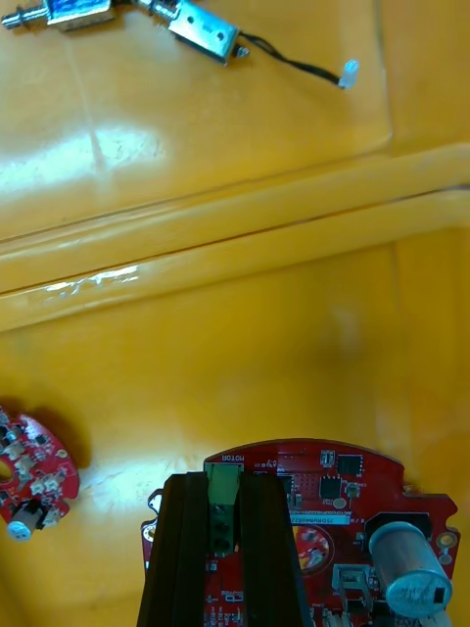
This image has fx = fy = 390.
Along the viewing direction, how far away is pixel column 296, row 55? about 19.0 centimeters
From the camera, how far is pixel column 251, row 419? about 24.6 centimeters
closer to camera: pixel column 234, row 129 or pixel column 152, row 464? pixel column 234, row 129
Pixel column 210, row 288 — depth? about 22.2 centimeters
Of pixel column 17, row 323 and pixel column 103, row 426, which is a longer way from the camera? pixel column 103, row 426
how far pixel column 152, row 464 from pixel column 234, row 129 about 21.0 centimeters
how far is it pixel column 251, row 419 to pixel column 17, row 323 about 15.0 centimeters
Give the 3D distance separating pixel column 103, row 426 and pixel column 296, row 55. about 23.7 centimeters
